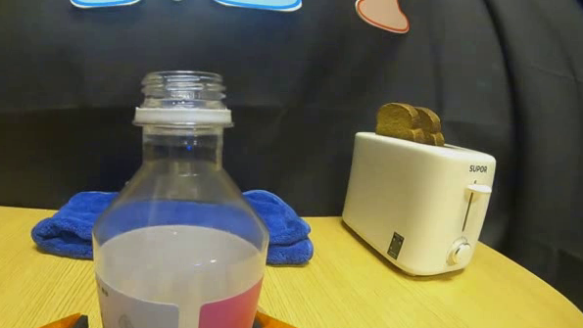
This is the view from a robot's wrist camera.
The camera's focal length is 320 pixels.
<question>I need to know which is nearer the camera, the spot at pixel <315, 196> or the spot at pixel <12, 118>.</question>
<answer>The spot at pixel <12, 118></answer>
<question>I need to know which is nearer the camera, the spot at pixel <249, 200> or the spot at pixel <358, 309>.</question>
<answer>The spot at pixel <358, 309></answer>
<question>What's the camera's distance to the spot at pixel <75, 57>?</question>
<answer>32.5 cm</answer>
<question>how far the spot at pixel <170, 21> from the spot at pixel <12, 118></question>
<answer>28.1 cm</answer>
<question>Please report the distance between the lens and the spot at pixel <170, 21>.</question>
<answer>36.9 cm</answer>
